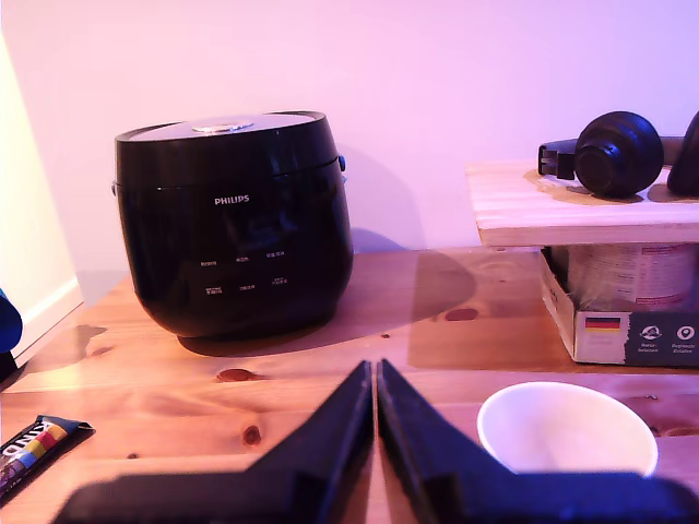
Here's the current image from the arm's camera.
Question: Please tell me the depth of pixel x=616, y=300 as seen from the camera.
Answer: Roughly 41.0 centimeters.

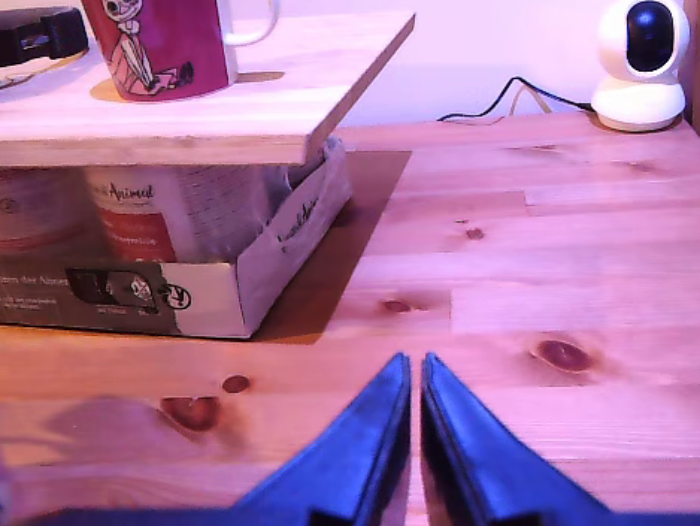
Question: Please tell me the depth of pixel x=167, y=159 as seen from the camera.
Answer: Roughly 35.7 centimeters.

